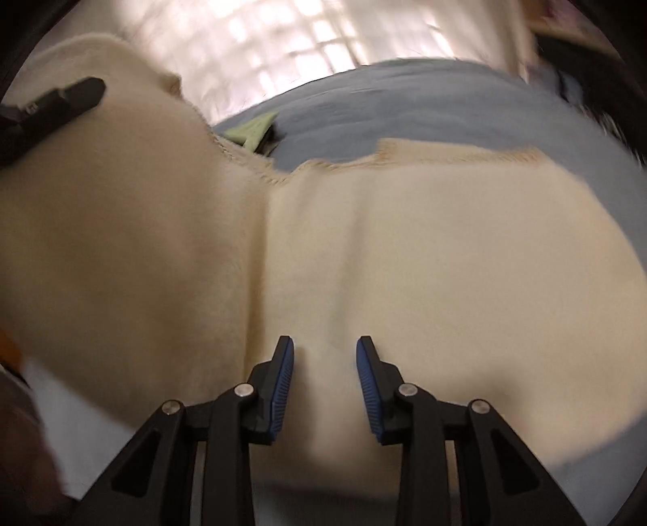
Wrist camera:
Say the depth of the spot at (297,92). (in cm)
77.5 centimeters.
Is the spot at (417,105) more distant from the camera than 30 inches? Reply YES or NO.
NO.
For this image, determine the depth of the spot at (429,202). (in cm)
18.4 centimeters.
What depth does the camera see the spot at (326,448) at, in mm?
109 millimeters.
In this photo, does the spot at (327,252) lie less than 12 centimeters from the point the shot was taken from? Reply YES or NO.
NO.
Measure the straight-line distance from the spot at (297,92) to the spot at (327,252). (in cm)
93.9 centimeters.
